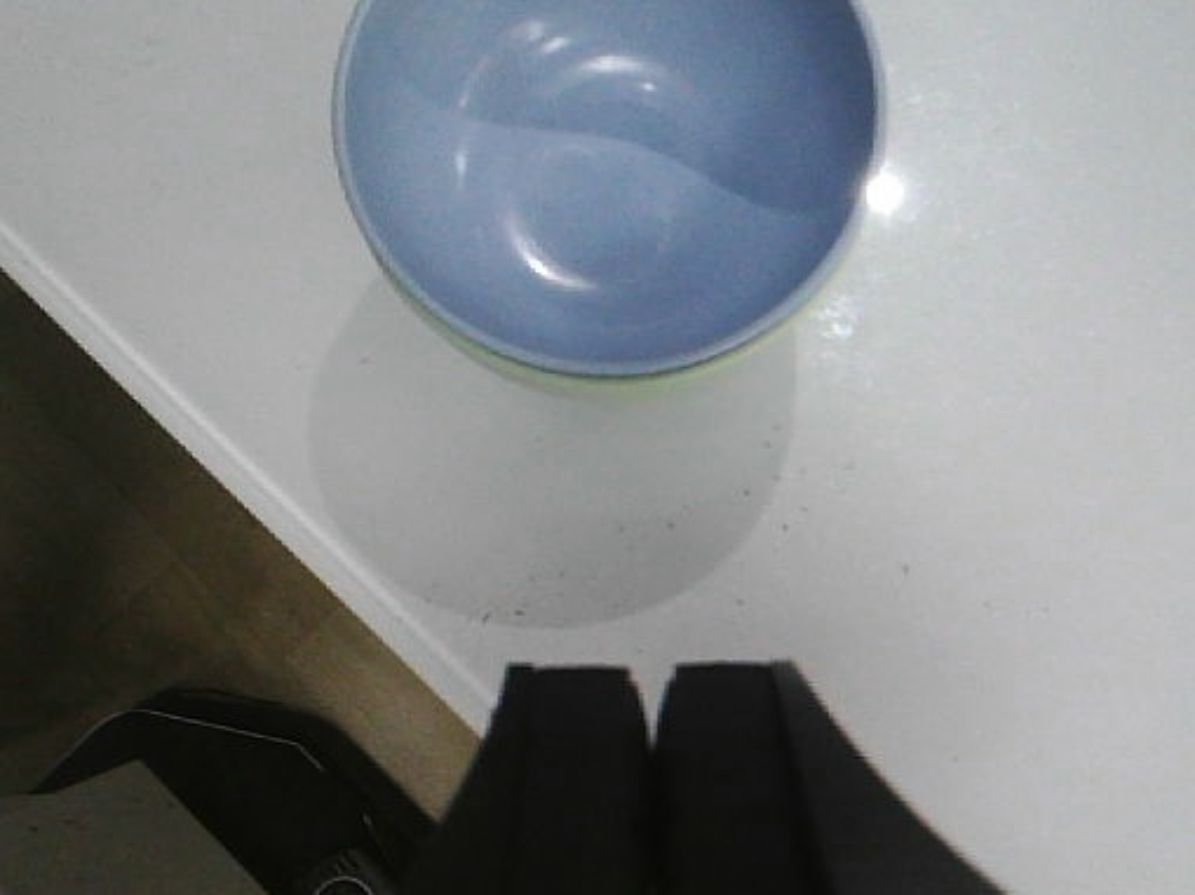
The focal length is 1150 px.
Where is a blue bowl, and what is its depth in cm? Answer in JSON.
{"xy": [609, 104], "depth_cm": 34.1}
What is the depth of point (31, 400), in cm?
112.3
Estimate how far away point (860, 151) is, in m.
0.289
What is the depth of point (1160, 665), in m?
0.311
